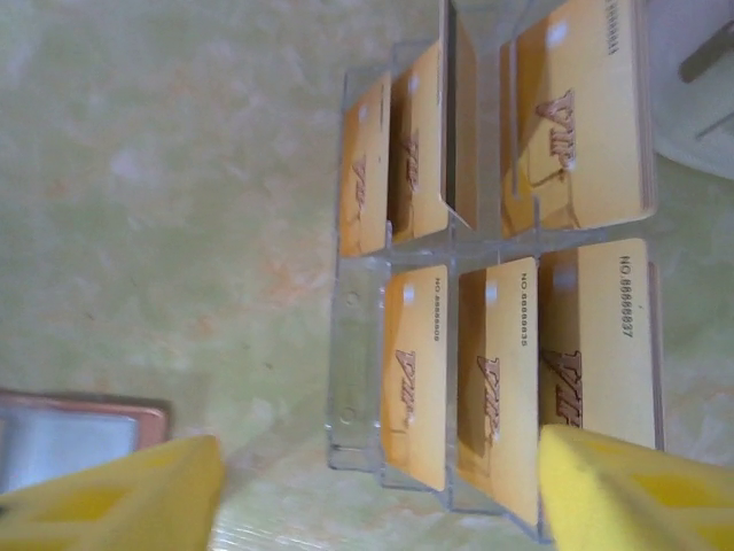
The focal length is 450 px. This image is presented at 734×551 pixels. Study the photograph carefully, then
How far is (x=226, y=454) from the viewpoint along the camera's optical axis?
0.238m

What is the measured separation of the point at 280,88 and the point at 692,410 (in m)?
0.291

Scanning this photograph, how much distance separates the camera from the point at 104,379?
0.806 feet

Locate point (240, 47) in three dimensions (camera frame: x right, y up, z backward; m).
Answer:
(-0.079, 0.139, -0.269)

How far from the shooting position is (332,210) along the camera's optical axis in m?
0.254

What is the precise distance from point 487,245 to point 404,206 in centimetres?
4.3

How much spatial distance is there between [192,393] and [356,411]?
0.090 meters

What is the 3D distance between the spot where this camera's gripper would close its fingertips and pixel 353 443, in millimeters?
154

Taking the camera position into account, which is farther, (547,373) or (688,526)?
(547,373)

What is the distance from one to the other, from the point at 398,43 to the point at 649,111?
0.560ft

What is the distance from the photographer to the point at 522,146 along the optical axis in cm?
17.5

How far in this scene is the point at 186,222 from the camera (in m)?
0.256

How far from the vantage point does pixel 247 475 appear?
0.237 meters

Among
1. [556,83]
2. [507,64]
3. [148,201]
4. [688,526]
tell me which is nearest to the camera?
[688,526]

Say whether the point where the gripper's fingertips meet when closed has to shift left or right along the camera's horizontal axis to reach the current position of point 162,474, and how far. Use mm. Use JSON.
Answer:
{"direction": "left", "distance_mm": 36}

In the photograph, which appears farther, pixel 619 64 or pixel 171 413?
pixel 171 413

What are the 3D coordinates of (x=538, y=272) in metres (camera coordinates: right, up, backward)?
(0.062, 0.001, -0.165)

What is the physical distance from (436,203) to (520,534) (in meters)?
0.176

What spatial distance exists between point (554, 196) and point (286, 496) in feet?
0.646

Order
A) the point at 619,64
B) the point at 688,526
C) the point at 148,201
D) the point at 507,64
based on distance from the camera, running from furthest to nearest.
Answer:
the point at 148,201
the point at 507,64
the point at 619,64
the point at 688,526

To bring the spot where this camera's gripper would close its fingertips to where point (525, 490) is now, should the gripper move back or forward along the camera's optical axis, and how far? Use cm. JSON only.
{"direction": "forward", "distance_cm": 5.1}

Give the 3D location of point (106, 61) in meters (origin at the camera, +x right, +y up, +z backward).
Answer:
(-0.162, 0.132, -0.271)

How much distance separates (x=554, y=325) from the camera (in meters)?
0.157

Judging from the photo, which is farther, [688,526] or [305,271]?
[305,271]

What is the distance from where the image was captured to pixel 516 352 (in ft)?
0.510

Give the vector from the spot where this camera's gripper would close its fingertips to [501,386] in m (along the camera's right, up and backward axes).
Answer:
(0.046, -0.004, -0.069)

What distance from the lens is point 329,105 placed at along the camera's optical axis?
262 millimetres
